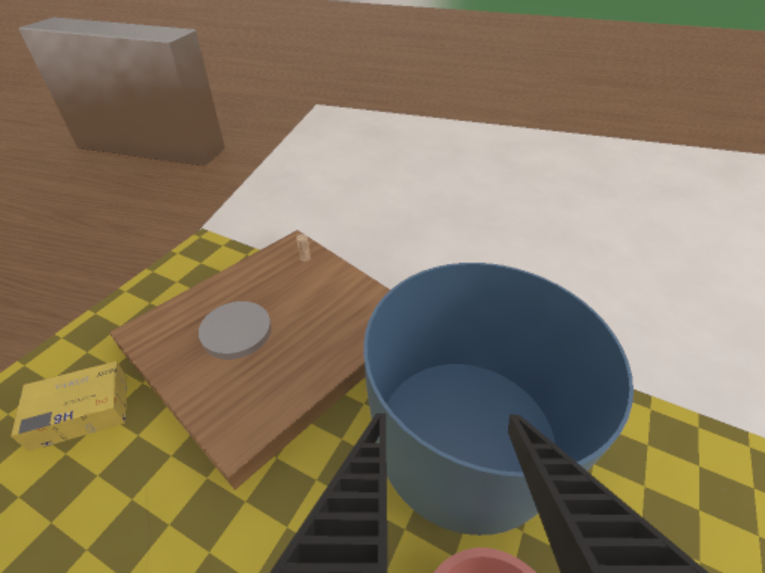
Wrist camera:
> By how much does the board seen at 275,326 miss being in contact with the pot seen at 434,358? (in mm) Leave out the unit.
20
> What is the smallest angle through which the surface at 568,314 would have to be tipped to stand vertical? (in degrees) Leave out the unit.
2
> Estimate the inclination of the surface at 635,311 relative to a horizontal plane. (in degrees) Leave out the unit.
0
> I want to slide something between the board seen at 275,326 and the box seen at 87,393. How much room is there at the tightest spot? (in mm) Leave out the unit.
7
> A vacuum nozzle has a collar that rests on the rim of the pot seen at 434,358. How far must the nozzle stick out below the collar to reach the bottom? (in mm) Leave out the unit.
82
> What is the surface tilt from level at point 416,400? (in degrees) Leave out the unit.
0
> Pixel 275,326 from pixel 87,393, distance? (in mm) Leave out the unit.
114
